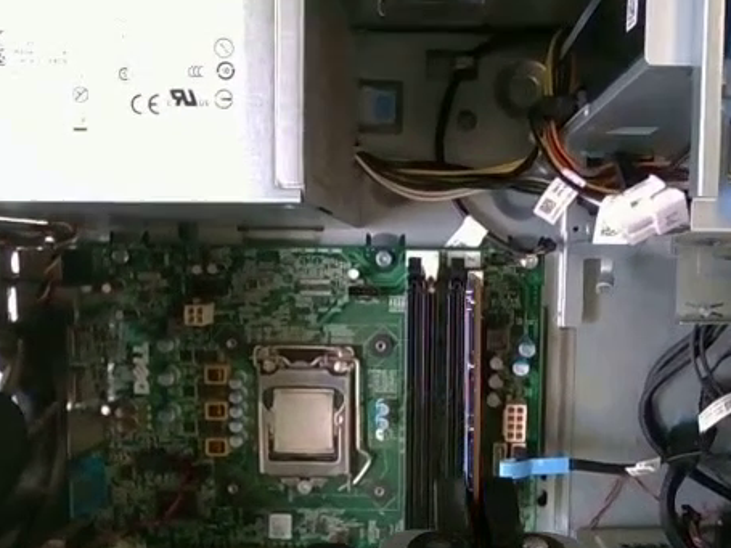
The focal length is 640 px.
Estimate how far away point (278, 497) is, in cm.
32.6
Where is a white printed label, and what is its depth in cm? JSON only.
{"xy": [728, 404], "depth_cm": 29.5}
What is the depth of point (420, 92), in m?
0.320
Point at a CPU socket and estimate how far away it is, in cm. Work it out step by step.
Location: (310, 434)
Endpoints: (306, 346), (306, 476)
Apparent span = 476 − 346 = 130 px
True span ≈ 6.6 cm
Depth = focal length × true span ÷ apparent span = 640 × 6.6 ÷ 130 = 32.5 cm
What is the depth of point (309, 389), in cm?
31.6
